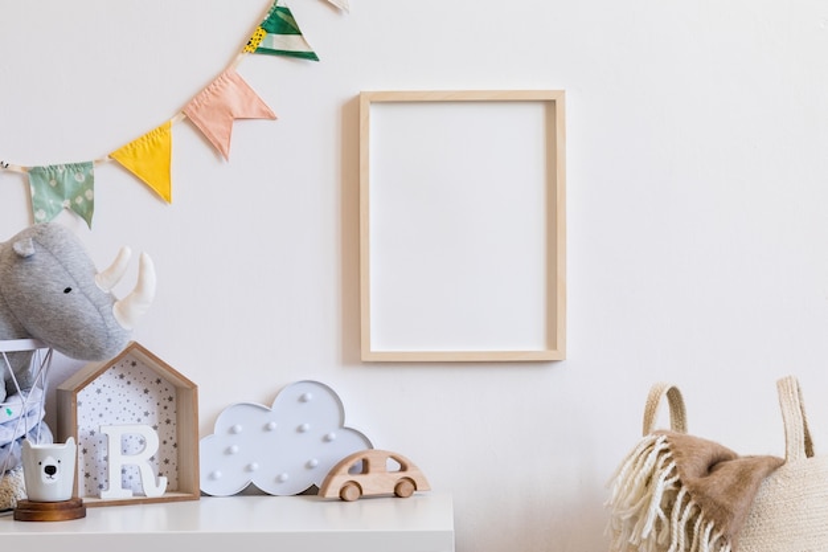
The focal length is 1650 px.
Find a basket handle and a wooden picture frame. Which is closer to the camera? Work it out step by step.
Basket handle: at (794, 420), depth ≈ 224.3 cm
Wooden picture frame: at (463, 225), depth ≈ 248.0 cm
Compare the depths: 224.3 < 248.0
Answer: basket handle
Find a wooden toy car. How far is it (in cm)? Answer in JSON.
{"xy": [373, 475], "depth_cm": 239.7}
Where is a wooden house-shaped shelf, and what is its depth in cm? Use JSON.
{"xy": [131, 405], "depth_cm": 244.8}
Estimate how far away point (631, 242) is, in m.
2.478
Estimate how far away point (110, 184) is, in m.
2.493
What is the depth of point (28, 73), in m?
2.498
